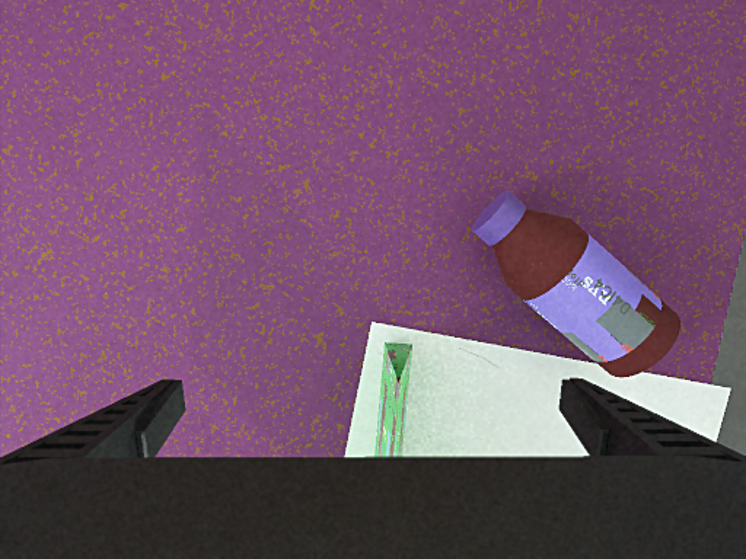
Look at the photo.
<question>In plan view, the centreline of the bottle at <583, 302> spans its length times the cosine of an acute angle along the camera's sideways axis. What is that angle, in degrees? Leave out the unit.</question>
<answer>40</answer>
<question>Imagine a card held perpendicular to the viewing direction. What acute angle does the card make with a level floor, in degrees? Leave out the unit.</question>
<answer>7</answer>
